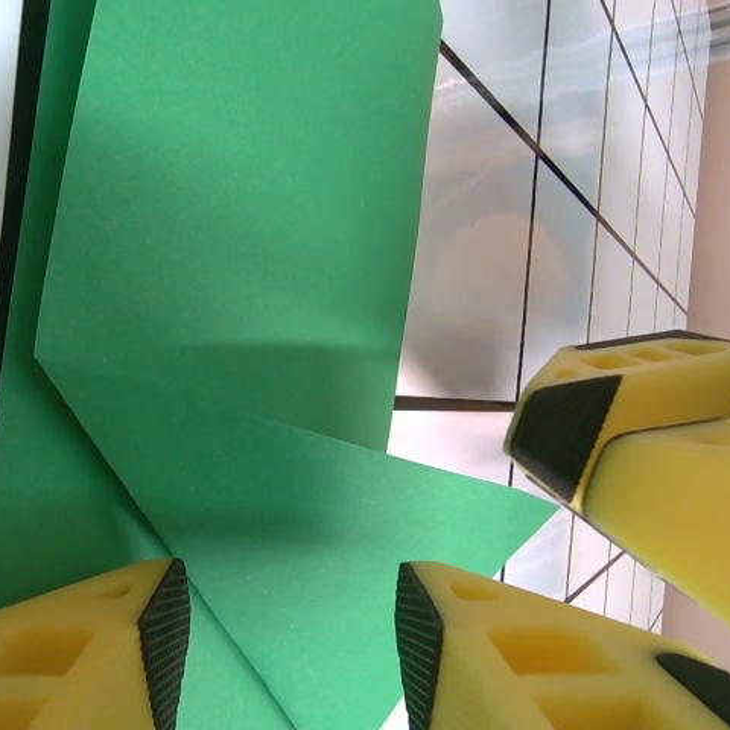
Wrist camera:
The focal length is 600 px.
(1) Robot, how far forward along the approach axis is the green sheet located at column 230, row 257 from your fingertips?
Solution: 3.8 centimetres.
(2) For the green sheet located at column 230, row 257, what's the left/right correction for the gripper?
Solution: 1.1 centimetres to the left.
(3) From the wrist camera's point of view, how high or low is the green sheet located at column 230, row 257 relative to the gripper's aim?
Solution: 4.2 centimetres up.
